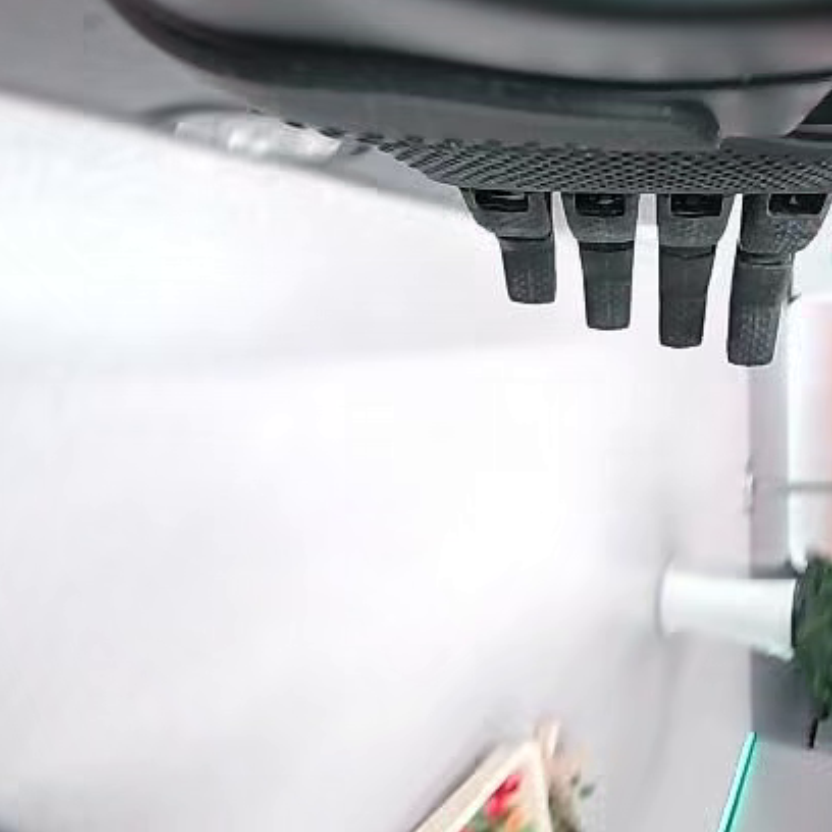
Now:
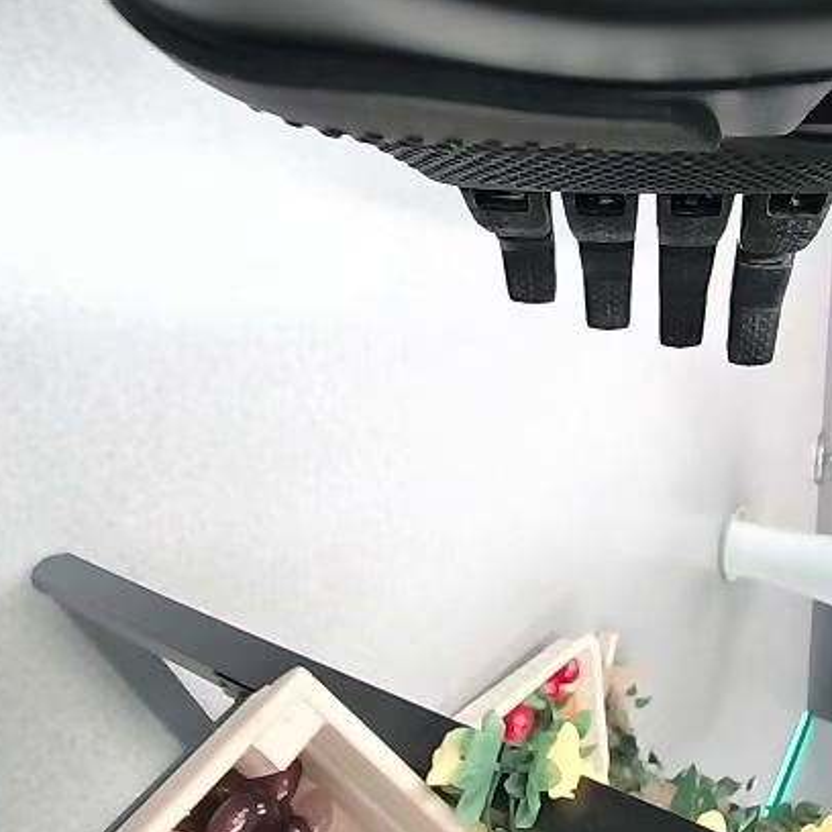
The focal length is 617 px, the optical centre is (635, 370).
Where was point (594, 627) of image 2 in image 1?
[533, 717]
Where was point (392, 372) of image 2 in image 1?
[311, 529]
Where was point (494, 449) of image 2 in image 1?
[423, 575]
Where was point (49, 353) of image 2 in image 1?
out of view
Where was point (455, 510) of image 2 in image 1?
[385, 649]
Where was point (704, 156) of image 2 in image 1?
on the gripper
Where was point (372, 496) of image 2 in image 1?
[295, 663]
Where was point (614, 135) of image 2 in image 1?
on the gripper
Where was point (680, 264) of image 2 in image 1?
on the gripper
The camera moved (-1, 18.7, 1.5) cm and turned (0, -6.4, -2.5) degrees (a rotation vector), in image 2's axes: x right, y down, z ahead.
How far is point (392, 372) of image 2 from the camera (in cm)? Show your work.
In image 1: (311, 529)
Lens distortion: small
Without the rotation = (311, 529) rotated by (0, 6.4, 2.5) degrees = (388, 509)
Shift in y = 509 - 372 = 137 px
Pixels from centre = 509 - 370 = 139 px
Depth = (focal length × move down - pixels from centre × move ahead) / shift = (617 × 18.7 - 139 × 1.5) / 137 = (11537.9 - 208.5) / 137 = 11329.4 / 137 = 82.7 cm
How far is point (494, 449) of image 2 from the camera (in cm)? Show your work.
In image 1: (423, 575)
Lens distortion: small
Without the rotation = (423, 575) rotated by (0, 6.4, 2.5) degrees = (489, 561)
Shift in y = 561 - 449 = 112 px
Pixels from centre = 561 - 370 = 191 px
Depth = (focal length × move down - pixels from centre × move ahead) / shift = (617 × 18.7 - 191 × 1.5) / 112 = (11537.9 - 286.5) / 112 = 11251.4 / 112 = 100.5 cm
